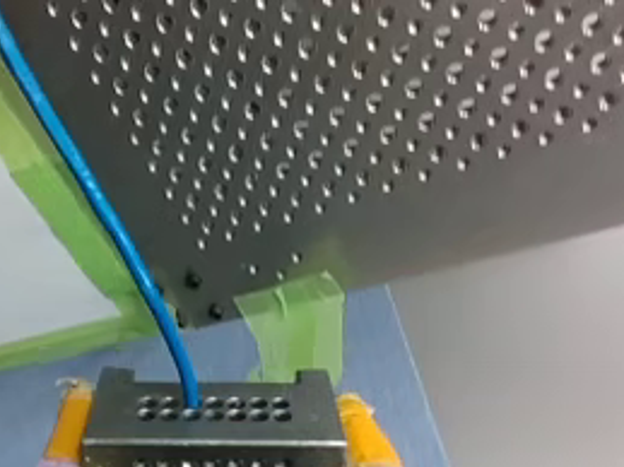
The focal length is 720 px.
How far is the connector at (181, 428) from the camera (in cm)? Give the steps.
Actual span: about 4.0 cm
Endpoints: (85, 428), (343, 428)
Apparent span = 343 - 85 = 258 px
Depth = focal length * actual span / apparent span = 720 * 4.0 / 258 = 11.2 cm
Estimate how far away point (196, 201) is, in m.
0.439
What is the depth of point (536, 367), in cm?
65.9
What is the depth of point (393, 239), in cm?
42.3
